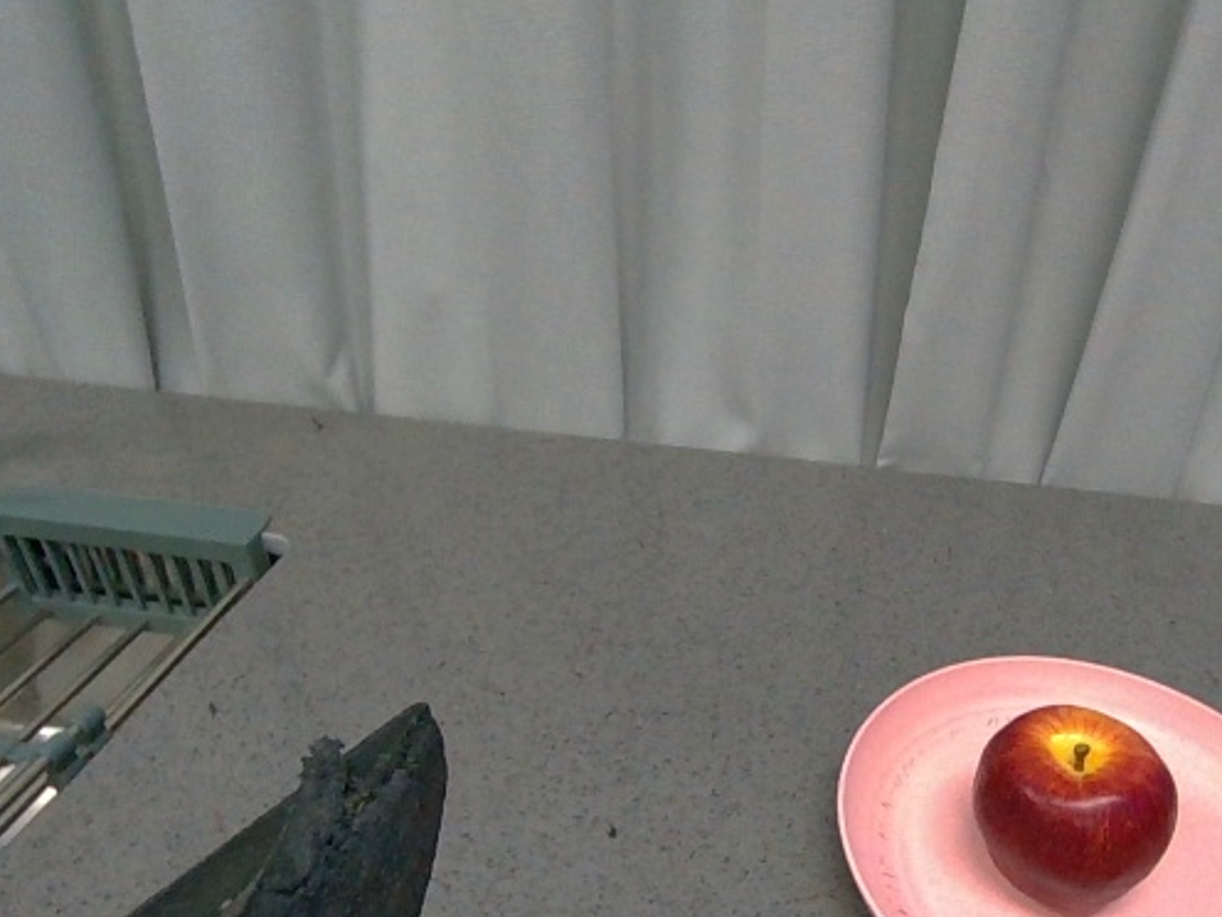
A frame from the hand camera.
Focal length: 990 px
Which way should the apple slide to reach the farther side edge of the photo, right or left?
Left.
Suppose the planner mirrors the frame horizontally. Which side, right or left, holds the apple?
Left.
